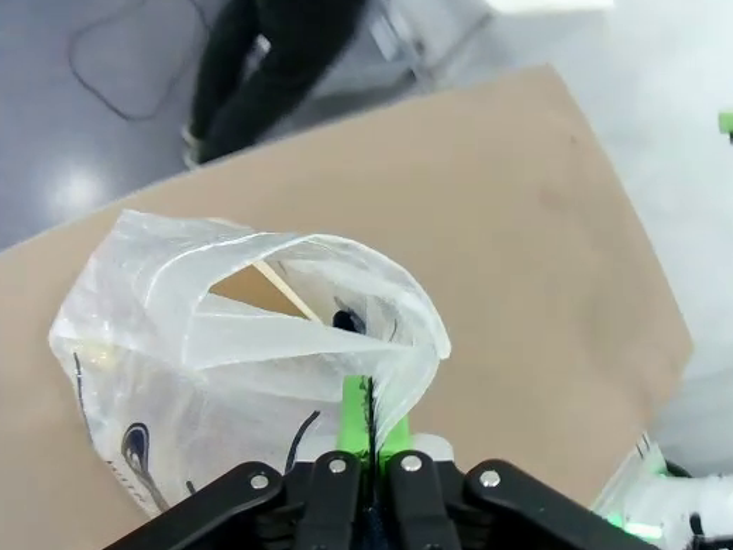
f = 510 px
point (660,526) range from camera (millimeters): 674
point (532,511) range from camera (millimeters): 88
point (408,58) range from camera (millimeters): 1916
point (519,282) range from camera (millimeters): 651
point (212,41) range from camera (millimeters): 1102
